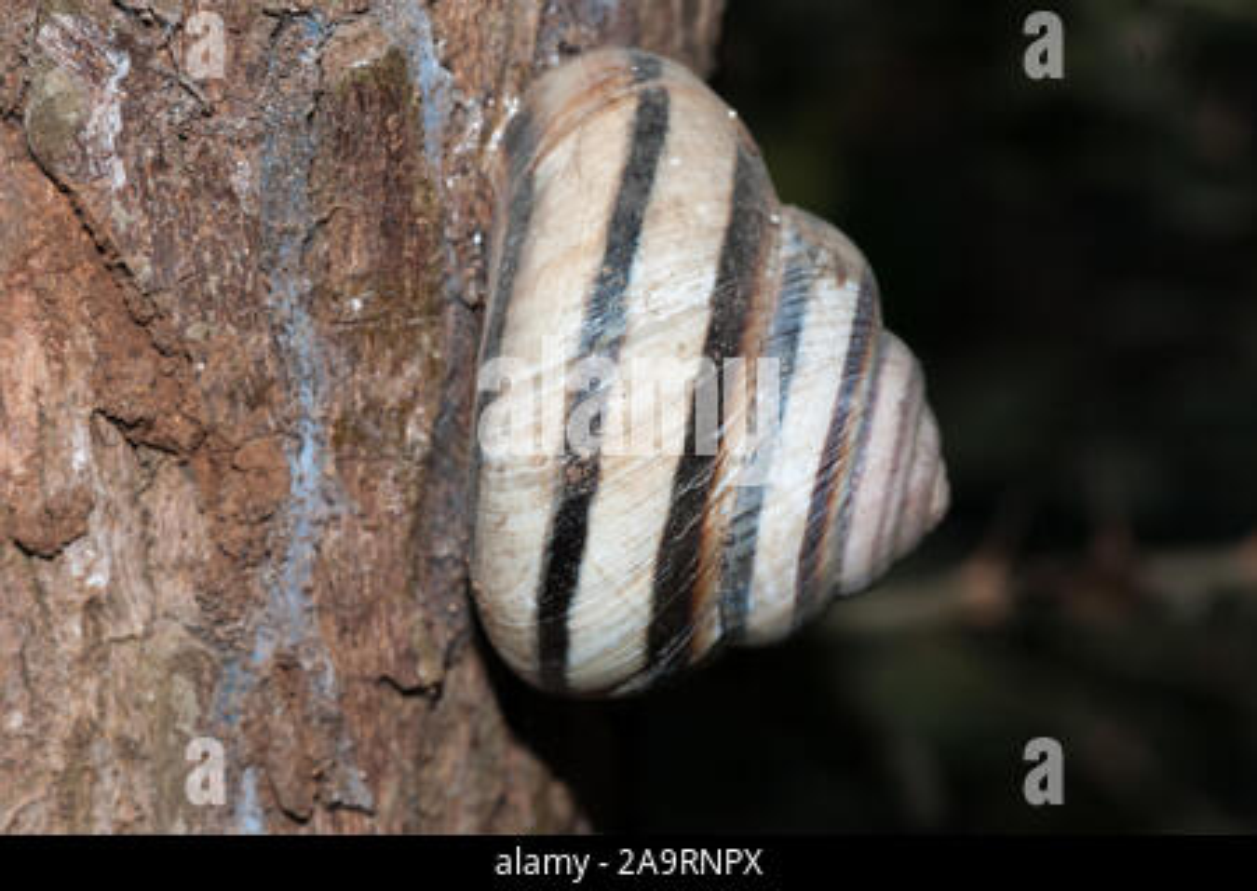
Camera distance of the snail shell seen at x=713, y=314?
3.4 inches
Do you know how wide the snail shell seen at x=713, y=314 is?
0.9 inches
